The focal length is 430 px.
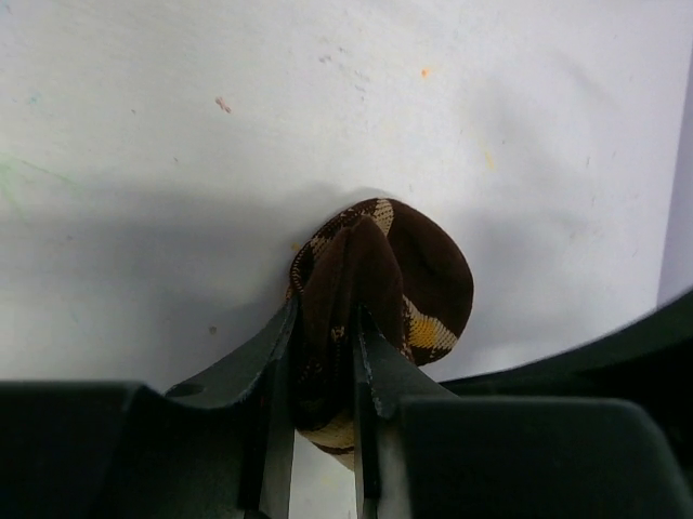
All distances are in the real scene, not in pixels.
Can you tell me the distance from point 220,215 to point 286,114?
0.05 metres

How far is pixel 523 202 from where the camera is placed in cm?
28.2

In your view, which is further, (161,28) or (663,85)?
(663,85)

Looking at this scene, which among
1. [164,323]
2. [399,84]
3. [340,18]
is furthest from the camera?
[399,84]

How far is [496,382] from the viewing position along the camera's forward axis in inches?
6.53

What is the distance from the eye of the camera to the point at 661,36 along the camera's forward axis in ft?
1.45

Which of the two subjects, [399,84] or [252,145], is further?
[399,84]

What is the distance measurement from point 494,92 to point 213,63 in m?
0.17

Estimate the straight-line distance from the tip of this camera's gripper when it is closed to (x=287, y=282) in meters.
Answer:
0.03

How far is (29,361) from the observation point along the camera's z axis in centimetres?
11.3

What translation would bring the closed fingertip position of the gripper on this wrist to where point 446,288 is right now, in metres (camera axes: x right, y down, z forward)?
(0.050, -0.006, 0.036)

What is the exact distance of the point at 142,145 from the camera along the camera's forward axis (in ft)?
0.41

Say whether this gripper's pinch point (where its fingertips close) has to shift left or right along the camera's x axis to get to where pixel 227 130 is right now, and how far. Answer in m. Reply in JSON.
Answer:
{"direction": "left", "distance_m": 0.033}

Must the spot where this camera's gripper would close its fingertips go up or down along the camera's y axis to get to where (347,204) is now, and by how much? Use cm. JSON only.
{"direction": "up", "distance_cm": 4.2}

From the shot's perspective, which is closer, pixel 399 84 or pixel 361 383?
pixel 361 383

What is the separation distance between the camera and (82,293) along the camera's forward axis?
0.12 m

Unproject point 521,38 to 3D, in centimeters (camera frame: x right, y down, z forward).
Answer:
(10.9, -13.8, 25.8)

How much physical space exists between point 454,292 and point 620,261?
0.34 metres

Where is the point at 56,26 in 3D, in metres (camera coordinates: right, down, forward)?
(-0.075, -0.061, 0.109)

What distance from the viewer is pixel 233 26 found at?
139mm

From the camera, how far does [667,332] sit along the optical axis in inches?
5.67

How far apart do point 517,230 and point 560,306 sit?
0.342 ft

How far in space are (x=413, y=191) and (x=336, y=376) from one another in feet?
0.37

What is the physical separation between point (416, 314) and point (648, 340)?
83mm

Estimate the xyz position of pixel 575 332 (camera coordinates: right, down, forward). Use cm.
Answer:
(20.3, 6.2, 37.1)

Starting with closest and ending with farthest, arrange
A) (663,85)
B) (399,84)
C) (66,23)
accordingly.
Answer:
(66,23) → (399,84) → (663,85)

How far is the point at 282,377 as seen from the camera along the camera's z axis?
0.08 metres
